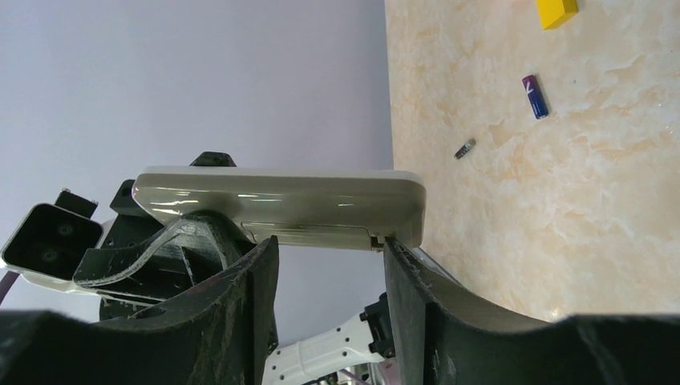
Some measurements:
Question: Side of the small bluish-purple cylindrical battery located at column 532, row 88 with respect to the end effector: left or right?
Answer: Going by the photo, right.

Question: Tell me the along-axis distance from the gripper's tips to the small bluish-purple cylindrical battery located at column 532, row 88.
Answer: 212 millimeters forward.

